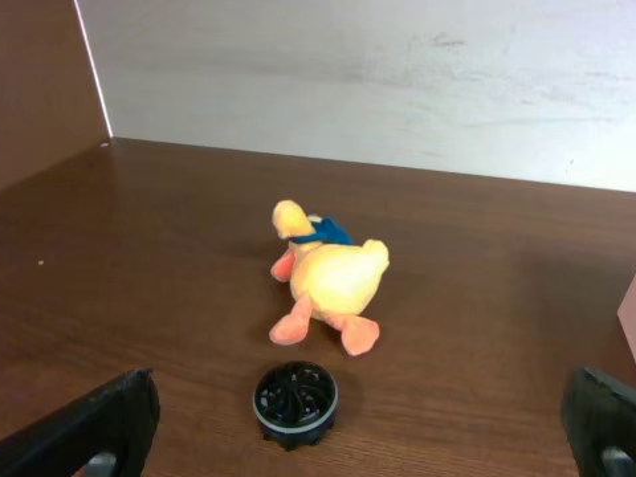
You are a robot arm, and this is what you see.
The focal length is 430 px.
camera-to-duck at (330, 269) distance = 32.3cm.
the duck at (330, 269) left or right of hand = Left.
